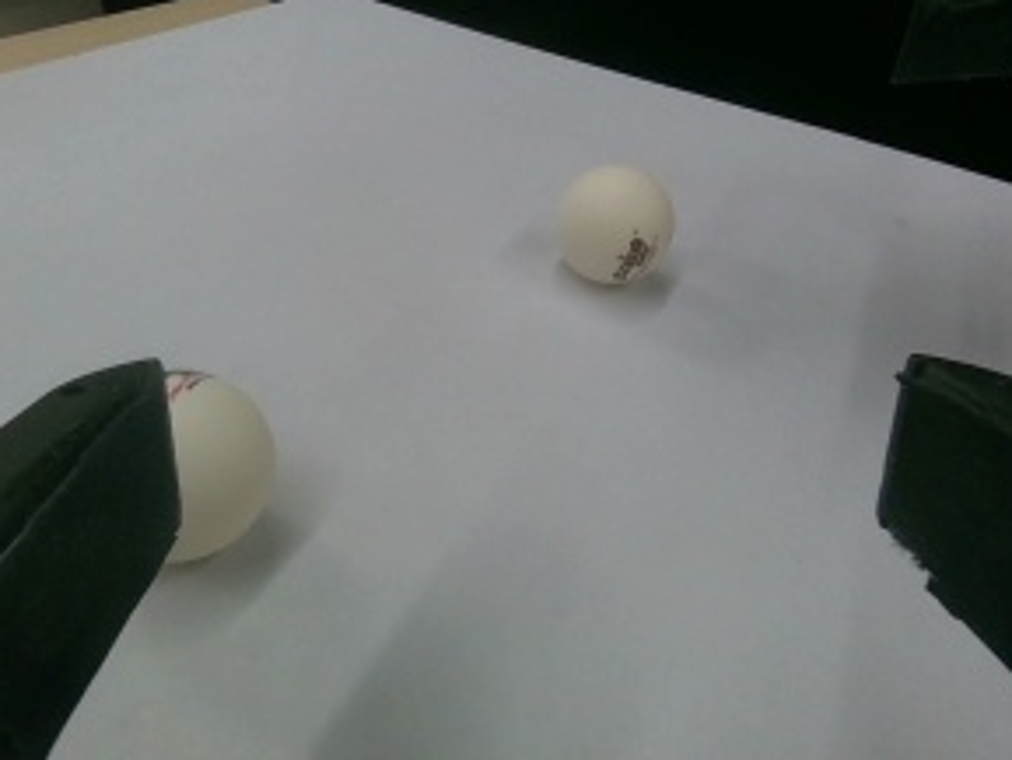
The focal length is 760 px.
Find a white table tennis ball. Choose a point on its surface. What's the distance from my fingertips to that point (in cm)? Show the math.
Where the fingertips would meet: at (521, 383), depth ≈ 11.2 cm
White table tennis ball: at (614, 204), depth ≈ 24.0 cm
Forward = object depth − fingertip depth = 24.0 − 11.2 = 12.8 cm
Right of the fingertips ≈ 4.2 cm
Down from the fingertips ≈ -4.9 cm
Distance = √(forward² + right² + down²) = √(12.8² + 4.2² + (-4.9)²) = 14.3 cm
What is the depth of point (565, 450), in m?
0.202
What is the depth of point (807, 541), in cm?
18.6
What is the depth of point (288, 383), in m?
0.211
